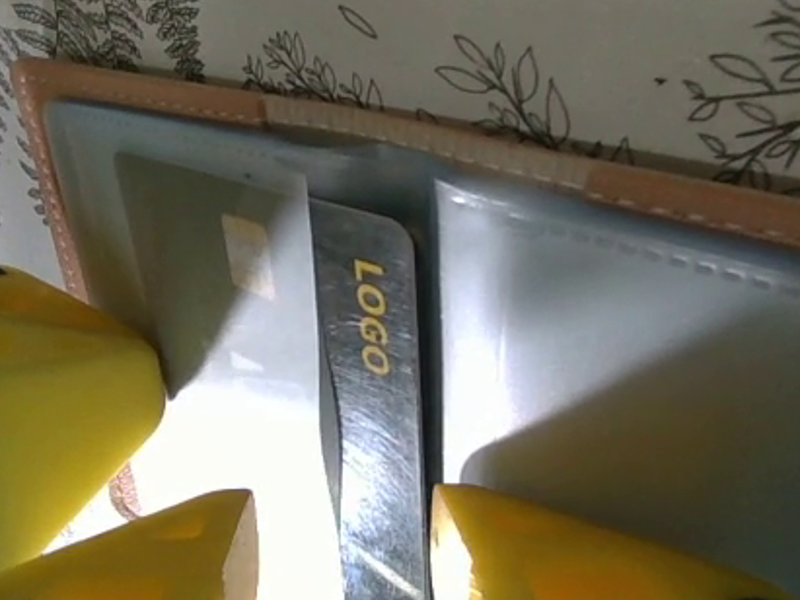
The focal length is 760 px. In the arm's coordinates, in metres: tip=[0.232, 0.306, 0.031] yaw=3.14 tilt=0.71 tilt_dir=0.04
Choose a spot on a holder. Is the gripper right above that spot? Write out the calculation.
Holder: pixel (721, 351)
Spot straight below the gripper: (397, 473)
Error right in the image ≈ 0.033 m
Error up in the image ≈ 0.033 m
Image right, in the arm's axes = (cos(yaw), sin(yaw)) = (cos(3.14), sin(3.14)) = (-1.000, 0.002)
Image up, in the arm's axes = (-sin(yaw), cos(yaw)) = (-0.002, -1.000)
Move = error right · image right + error up · image up = 0.033 · (-1.000, 0.002) + 0.033 · (-0.002, -1.000) = (-0.033, -0.033) m
Target = tip + move = (0.232, 0.306) + (-0.033, -0.033) = (0.199, 0.273) m
Distance to move = √((-0.033)² + (-0.033)²) = 0.047 m
Lined up (within 0.02 m)? 0.047 ≥ 0.02, so no
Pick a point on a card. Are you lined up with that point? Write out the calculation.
Card: pixel (370, 351)
Spot straight below the gripper: (397, 473)
Error right in the image ≈ -0.004 m
Error up in the image ≈ 0.018 m
Image right, in the arm's axes = (cos(yaw), sin(yaw)) = (cos(3.14), sin(3.14)) = (-1.000, 0.002)
Image up, in the arm's axes = (-sin(yaw), cos(yaw)) = (-0.002, -1.000)
Move = error right · image right + error up · image up = -0.004 · (-1.000, 0.002) + 0.018 · (-0.002, -1.000) = (0.004, -0.018) m
Target = tip + move = (0.232, 0.306) + (0.004, -0.018) = (0.236, 0.288) m
Distance to move = √(0.004² + (-0.018)²) = 0.018 m
Lined up (within 0.02 m)? 0.018 < 0.02, so yes
